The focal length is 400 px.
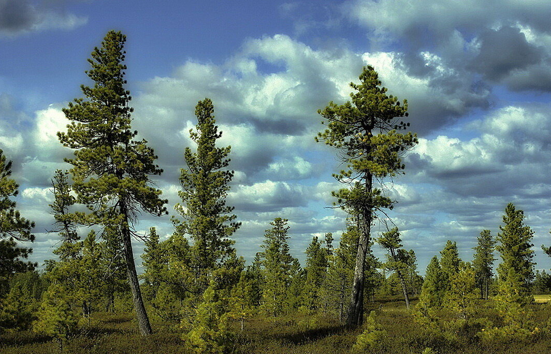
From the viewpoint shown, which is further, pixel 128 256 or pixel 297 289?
pixel 297 289

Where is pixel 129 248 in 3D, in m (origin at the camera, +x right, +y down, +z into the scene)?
(-7.19, 3.54, 19.35)

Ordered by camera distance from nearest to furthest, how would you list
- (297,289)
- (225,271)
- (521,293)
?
(225,271), (521,293), (297,289)

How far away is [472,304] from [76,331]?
21.8m

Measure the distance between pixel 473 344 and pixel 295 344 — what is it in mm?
6682

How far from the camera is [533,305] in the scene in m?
43.1

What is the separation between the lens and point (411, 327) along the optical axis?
20144mm

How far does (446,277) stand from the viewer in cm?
5723

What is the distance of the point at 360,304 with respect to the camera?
20.1m

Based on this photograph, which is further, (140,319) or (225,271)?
(225,271)

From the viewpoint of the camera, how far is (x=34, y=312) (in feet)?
70.0

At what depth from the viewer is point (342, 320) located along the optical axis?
23861 millimetres

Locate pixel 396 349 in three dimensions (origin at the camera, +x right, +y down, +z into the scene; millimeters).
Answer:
(4129, 5880, 13646)

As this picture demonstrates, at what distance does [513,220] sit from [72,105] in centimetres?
4540

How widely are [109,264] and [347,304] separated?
25501 millimetres

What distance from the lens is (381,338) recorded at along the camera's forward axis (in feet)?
47.7

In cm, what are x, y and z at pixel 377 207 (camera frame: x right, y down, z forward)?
(486, 147, 1909)

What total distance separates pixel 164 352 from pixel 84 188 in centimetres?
925

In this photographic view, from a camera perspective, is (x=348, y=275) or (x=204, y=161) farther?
(x=348, y=275)

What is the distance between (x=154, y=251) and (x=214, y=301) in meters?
11.6

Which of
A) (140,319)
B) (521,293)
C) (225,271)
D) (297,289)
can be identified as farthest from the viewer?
(297,289)

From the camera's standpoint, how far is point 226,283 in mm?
26123

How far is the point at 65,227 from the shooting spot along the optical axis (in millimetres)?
32469
